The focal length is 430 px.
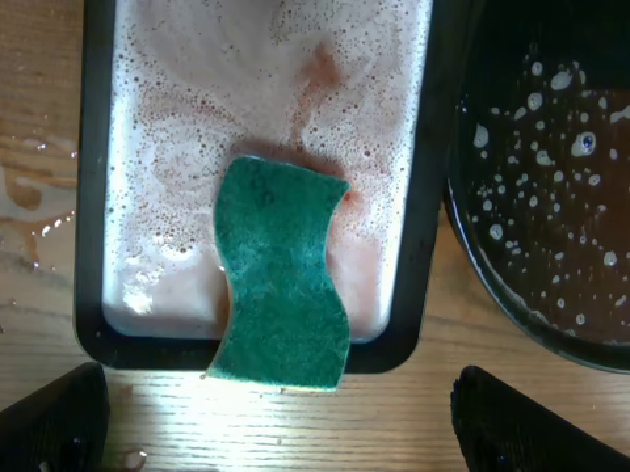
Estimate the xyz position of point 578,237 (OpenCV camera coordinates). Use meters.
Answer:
(0.182, 0.001, 0.310)

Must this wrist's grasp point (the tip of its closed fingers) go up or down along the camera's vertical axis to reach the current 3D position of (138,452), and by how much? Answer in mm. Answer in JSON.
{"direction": "down", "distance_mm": 105}

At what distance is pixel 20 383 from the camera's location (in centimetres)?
23.8

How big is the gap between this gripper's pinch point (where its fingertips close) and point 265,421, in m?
0.209

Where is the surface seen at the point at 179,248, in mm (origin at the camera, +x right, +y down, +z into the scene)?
(-79, 7, 242)

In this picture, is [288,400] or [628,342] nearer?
[288,400]

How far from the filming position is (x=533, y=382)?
330mm

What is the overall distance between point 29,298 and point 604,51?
1.276 feet

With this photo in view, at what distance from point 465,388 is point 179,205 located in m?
0.188

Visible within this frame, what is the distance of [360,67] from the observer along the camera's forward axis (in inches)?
9.88

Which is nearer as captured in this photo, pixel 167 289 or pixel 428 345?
pixel 167 289

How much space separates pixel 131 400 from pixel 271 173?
0.546 ft

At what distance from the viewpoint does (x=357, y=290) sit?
0.885ft

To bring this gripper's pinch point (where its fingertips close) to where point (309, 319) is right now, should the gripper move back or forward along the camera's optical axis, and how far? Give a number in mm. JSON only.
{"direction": "forward", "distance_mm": 135}

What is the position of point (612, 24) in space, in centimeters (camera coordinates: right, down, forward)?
(19.1, -13.7, 28.7)

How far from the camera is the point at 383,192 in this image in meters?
0.264

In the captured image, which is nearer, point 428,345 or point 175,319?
point 175,319

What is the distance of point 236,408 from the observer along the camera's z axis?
10.83 inches

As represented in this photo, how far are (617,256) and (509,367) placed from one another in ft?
0.362

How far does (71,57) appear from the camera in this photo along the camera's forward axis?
218 mm

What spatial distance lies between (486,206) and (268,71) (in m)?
0.164

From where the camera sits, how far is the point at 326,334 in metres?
0.232

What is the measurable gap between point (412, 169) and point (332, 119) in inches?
2.27

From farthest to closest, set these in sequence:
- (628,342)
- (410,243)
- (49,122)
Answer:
(628,342), (410,243), (49,122)

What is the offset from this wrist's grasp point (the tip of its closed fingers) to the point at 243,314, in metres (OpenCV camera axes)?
(-0.030, 0.007, 0.129)

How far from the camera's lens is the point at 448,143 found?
26.0 cm

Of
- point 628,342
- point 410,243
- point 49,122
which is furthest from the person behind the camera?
point 628,342
